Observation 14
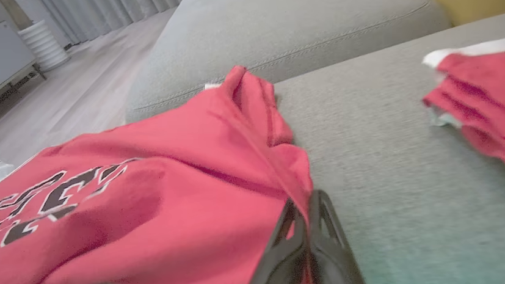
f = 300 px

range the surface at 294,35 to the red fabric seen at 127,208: 37.7 centimetres.
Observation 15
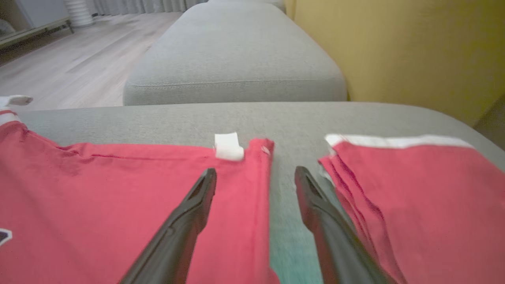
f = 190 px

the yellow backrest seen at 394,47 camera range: 36.2 centimetres.
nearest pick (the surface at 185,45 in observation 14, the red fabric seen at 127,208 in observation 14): The red fabric seen at 127,208 in observation 14.
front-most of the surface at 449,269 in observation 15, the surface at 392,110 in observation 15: The surface at 449,269 in observation 15.
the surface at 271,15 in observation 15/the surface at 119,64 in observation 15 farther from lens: The surface at 119,64 in observation 15.
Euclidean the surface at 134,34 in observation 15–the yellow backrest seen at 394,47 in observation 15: 244.1 centimetres.
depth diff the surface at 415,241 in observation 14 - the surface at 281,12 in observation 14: -40.7 centimetres.
